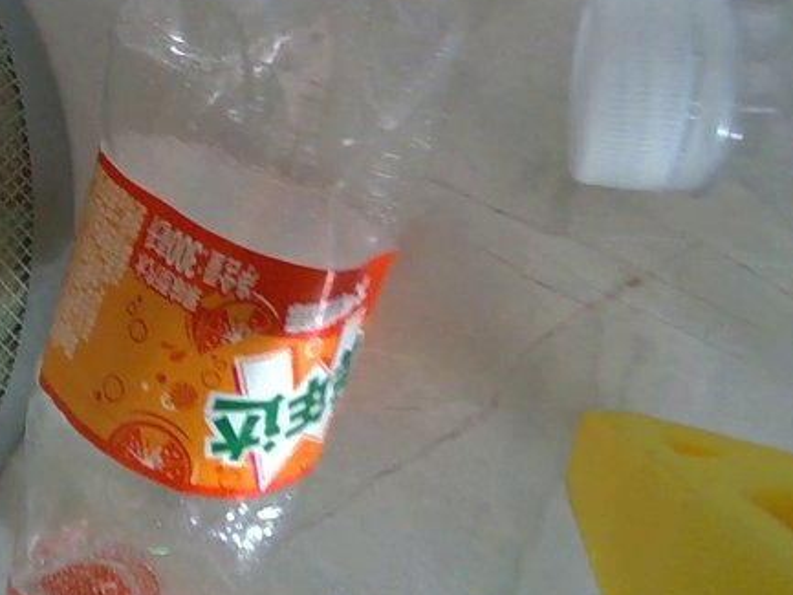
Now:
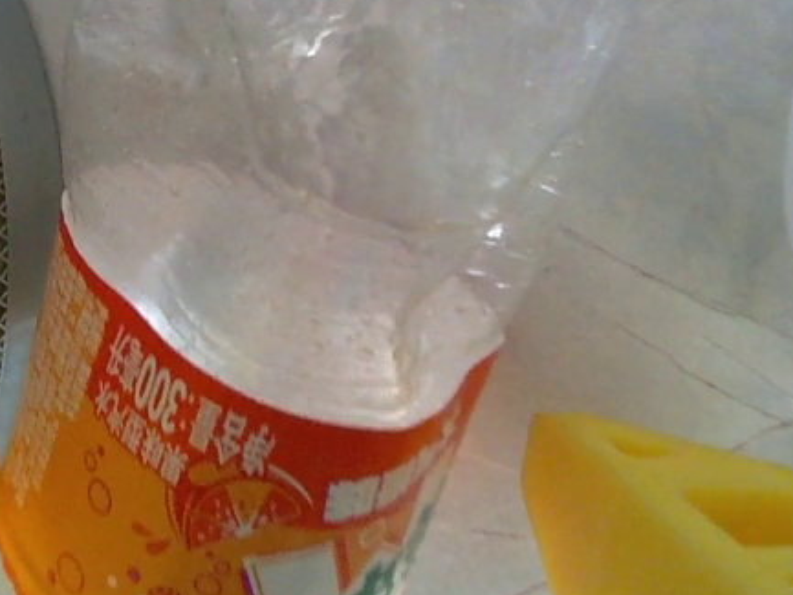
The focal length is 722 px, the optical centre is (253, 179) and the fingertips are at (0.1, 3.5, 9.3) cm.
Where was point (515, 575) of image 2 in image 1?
[419, 436]
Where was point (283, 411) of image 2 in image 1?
[263, 255]
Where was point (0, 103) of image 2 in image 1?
[26, 102]
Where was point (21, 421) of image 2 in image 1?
[68, 300]
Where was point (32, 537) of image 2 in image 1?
[81, 373]
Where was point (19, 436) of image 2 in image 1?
[67, 310]
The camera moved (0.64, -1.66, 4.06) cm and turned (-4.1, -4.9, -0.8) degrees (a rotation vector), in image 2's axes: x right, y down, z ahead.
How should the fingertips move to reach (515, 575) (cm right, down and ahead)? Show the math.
Same point in image 1: (419, 436)
Lens distortion: small
With the camera's turn undone = (419, 436) rotated by (4.1, 4.9, 0.8) degrees = (478, 387)
Shift in y = 387 - 575 = -188 px
Pixels from centre = 387 - 179 = 208 px
Depth = (focal length · move down - pixels from centre · move ahead) / shift = (722 · (-1.66) - 208 · 4.06) / (-188) = (-1198.52 - 844.48) / (-188) = -2043 / (-188) = 10.9 cm
Right of the camera = (x - centre x) · depth / focal length = (515 - 253) · 10.9 / 722 = 4.0 cm
Down from the camera = (y - centre y) · depth / focal length = (575 - 179) · 10.9 / 722 = 6.0 cm
Offset = (right, down, depth) - fingertips = (4.0, 6.0, 10.9) - (0.1, 3.5, 9.3) = (3.9, 2.5, 1.6) cm
Is that point where the fingertips would close? no
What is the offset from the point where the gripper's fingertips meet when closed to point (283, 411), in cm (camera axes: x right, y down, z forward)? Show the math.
Same point in image 1: (263, 255)
Lens distortion: small
With the camera's turn undone = (263, 255) rotated by (4.1, 4.9, 0.8) degrees = (324, 204)
Shift in y = 204 - 411 = -207 px
Pixels from centre = 204 - 179 = 25 px
Depth = (focal length · move down - pixels from centre · move ahead) / shift = (722 · (-1.66) - 25 · 4.06) / (-207) = (-1198.52 - 101.5) / (-207) = -1300.02 / (-207) = 6.3 cm
Right of the camera = (x - centre x) · depth / focal length = (283 - 253) · 6.3 / 722 = 0.3 cm
Down from the camera = (y - centre y) · depth / focal length = (411 - 179) · 6.3 / 722 = 2.0 cm
Offset = (right, down, depth) - fingertips = (0.3, 2.0, 6.3) - (0.1, 3.5, 9.3) = (0.2, -1.5, -3.0) cm
Is that point where the fingertips would close? no
